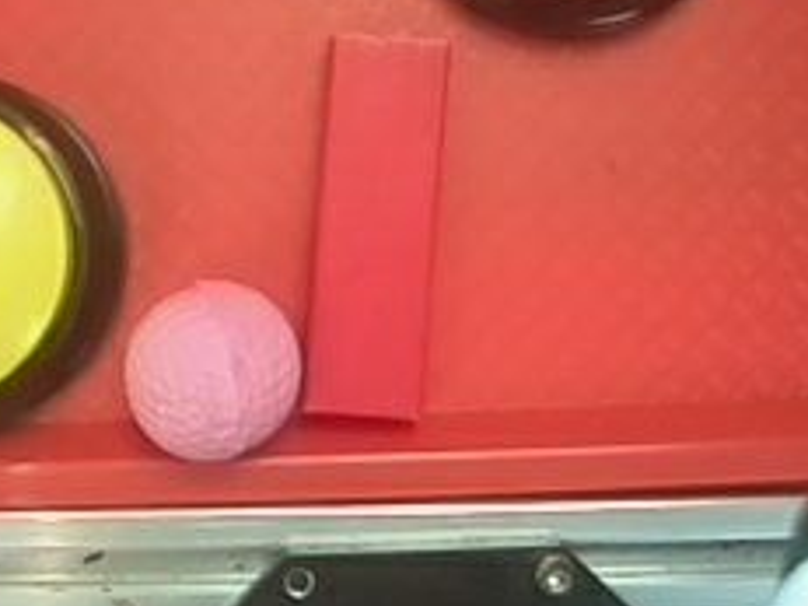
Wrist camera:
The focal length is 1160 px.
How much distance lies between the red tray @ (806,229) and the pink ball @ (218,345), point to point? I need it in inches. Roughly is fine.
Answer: About 6 inches, straight-line.
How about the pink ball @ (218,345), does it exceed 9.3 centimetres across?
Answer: No.
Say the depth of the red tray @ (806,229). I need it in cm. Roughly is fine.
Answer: Somewhere near 28 centimetres.
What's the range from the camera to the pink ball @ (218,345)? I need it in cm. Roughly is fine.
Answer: Maybe 25 centimetres.
